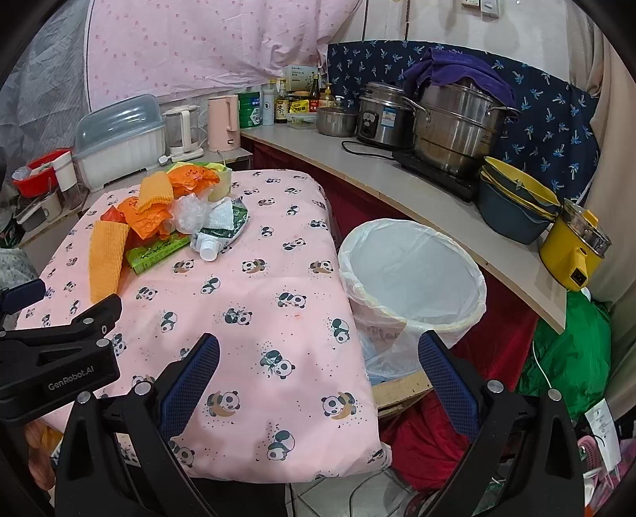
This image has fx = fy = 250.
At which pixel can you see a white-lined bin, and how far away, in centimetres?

(x=413, y=275), 50.6 cm

